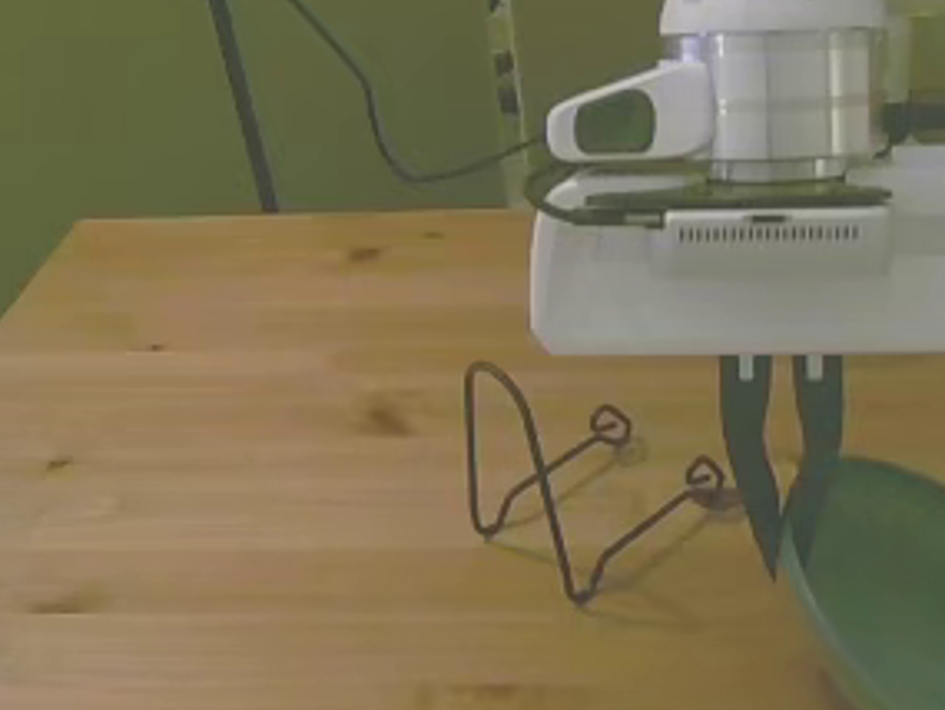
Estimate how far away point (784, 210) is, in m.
0.494
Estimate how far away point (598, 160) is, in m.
0.484
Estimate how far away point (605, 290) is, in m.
0.505
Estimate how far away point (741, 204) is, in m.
0.493
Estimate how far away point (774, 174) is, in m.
0.477
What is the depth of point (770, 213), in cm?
49.5
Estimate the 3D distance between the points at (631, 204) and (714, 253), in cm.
3.7
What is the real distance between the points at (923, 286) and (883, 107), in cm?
7.0
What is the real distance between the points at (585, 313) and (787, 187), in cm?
9.5
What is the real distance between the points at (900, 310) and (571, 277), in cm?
12.8
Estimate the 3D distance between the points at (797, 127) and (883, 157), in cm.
4.3
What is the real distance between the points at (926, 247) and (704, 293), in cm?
8.7
